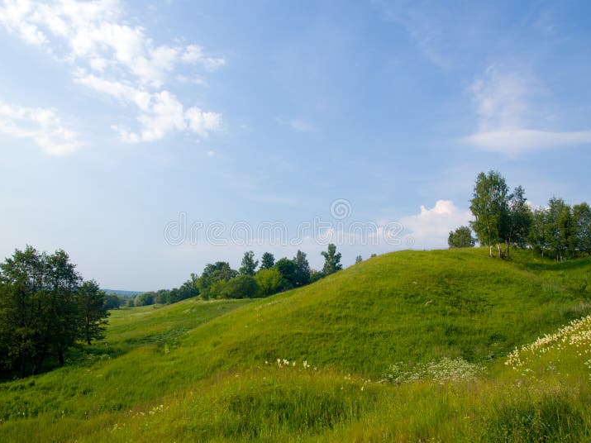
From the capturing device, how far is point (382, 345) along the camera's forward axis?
61.6 feet

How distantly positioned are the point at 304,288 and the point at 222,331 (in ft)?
58.8

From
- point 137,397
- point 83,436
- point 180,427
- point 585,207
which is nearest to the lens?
point 180,427

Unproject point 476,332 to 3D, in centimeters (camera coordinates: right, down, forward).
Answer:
(1125, 693, 1973)

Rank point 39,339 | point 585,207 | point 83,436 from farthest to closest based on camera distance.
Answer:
point 585,207 > point 39,339 > point 83,436

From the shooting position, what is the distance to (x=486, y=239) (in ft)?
152

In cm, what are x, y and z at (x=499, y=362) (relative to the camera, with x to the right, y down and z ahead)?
(961, 665, 1497)

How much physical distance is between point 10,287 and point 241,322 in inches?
693

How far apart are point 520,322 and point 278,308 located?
18.2m

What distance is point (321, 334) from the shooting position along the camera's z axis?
2100cm

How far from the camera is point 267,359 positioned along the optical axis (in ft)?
60.5

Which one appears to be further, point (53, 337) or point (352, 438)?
point (53, 337)

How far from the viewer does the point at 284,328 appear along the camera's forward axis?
74.2 ft

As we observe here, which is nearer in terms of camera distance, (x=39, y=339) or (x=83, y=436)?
(x=83, y=436)

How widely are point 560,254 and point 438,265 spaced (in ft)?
103

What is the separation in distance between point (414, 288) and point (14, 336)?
31508 millimetres

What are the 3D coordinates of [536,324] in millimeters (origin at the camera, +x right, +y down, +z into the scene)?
(15237, 6518, 20120)

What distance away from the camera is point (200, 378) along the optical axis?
17.6 metres

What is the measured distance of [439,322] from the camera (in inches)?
838

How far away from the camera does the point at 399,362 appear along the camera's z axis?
1659cm

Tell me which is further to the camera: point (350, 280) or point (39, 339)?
point (350, 280)

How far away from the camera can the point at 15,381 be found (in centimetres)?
1979

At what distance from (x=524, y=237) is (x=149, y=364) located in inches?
2235
